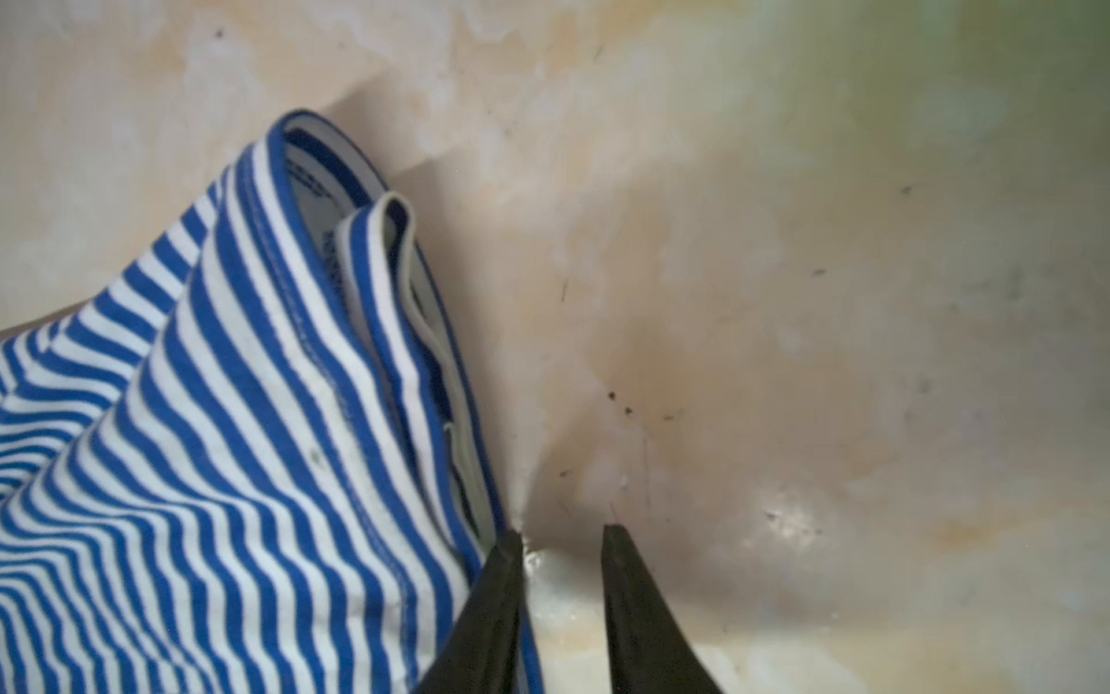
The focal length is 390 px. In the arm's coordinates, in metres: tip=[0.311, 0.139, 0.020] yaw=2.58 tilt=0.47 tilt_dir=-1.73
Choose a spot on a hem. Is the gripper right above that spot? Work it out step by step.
Hem: at (336, 337)
Where the gripper would land: (562, 545)
Error right in the image ≈ -0.040 m
Error up in the image ≈ 0.052 m
Image right, in the arm's axes = (cos(yaw), sin(yaw)) = (cos(2.58), sin(2.58)) = (-0.846, 0.533)
Image up, in the arm's axes = (-sin(yaw), cos(yaw)) = (-0.533, -0.846)
Move = error right * image right + error up * image up = -0.040 * (-0.846, 0.533) + 0.052 * (-0.533, -0.846) = (0.006, -0.065) m
Target = tip + move = (0.311, 0.139) + (0.006, -0.065) = (0.317, 0.074) m
Distance to move = sqrt(0.006^2 + (-0.065)^2) = 0.065 m
Lined up (within 0.02 m)? 0.065 >= 0.02, so no
